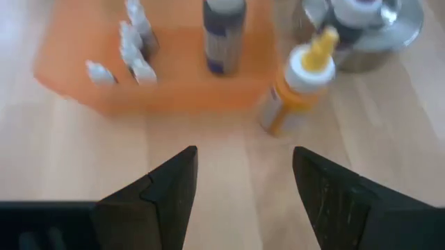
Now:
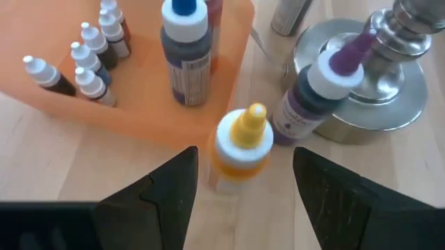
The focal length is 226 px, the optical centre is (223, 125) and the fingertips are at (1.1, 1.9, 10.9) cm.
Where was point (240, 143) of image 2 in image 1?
[312, 68]
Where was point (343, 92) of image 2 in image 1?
[367, 18]
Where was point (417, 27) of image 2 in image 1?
out of view
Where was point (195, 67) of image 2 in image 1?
[235, 32]
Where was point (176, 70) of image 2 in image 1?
[214, 41]
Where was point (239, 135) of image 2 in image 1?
[312, 61]
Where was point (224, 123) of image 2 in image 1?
[296, 55]
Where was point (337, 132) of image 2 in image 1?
[356, 62]
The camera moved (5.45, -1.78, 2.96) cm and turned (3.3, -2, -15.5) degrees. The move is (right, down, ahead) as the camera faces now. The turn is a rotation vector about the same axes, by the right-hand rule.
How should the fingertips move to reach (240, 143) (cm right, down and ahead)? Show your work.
Same point in image 1: (312, 68)
Lens distortion: small
Corrected for the turn = (312, 68) rotated by (-3.3, 2, 15.5) degrees = (331, 108)
Parallax in x = 331 - 240 = 91 px
Pixels from centre = 331 - 223 = 108 px
Depth = (focal length · move right - pixels from centre · move ahead) / parallax = (226 · 5.45 - 108 · 2.96) / 91 = (1231.7 - 319.68) / 91 = 912.02 / 91 = 10.0 cm
Right of the camera = (x - centre x) · depth / focal length = (240 - 223) · 10.0 / 226 = 0.8 cm
Down from the camera = (y - centre y) · depth / focal length = (143 - 125) · 10.0 / 226 = 0.8 cm
From the fingertips = (right, down, depth) - fingertips = (0.8, 0.8, 10.0) - (1.1, 1.9, 10.9) = (-0.3, -1.1, -0.9) cm
Is that point where the fingertips would close? maybe
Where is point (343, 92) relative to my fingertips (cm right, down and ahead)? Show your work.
Same point in image 1: (367, 18)
Lens distortion: small
Corrected for the turn = (367, 18) rotated by (-3.3, 2, 15.5) degrees = (397, 74)
Parallax in x = 397 - 343 = 54 px
Pixels from centre = 397 - 223 = 174 px
Depth = (focal length · move right - pixels from centre · move ahead) / parallax = (226 · 5.45 - 174 · 2.96) / 54 = (1231.7 - 515.04) / 54 = 716.66 / 54 = 13.3 cm
Right of the camera = (x - centre x) · depth / focal length = (343 - 223) · 13.3 / 226 = 7.1 cm
Down from the camera = (y - centre y) · depth / focal length = (92 - 125) · 13.3 / 226 = -1.9 cm
From the fingertips = (right, down, depth) - fingertips = (7.1, -1.9, 13.3) - (1.1, 1.9, 10.9) = (6.0, -3.8, 2.4) cm
Is that point where the fingertips would close? no
